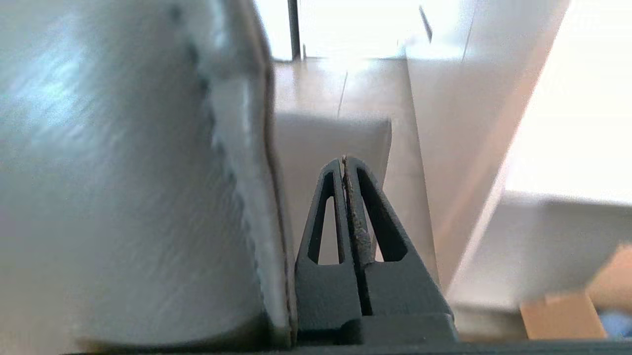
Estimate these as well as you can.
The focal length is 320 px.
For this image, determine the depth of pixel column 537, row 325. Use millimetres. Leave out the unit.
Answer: 647
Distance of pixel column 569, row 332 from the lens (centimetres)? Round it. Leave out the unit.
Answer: 61
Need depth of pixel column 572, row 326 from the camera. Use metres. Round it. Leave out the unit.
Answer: 0.60
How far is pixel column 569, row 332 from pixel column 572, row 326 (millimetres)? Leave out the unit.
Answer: 17
